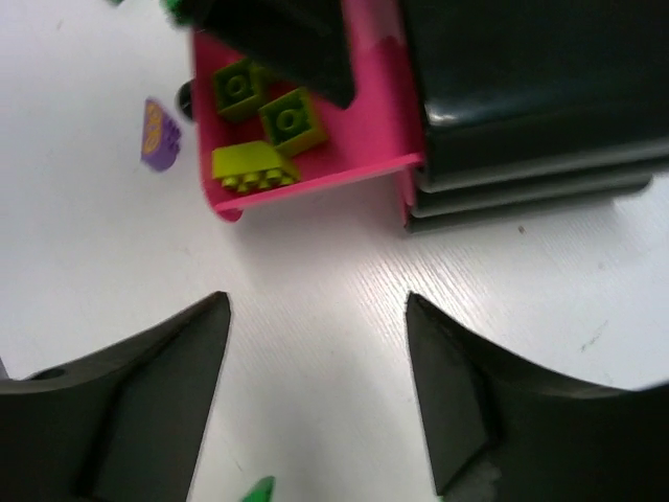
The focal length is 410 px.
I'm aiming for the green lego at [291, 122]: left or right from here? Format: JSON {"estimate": "left"}
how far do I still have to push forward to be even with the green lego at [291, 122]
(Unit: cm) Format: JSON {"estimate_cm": 15.3}
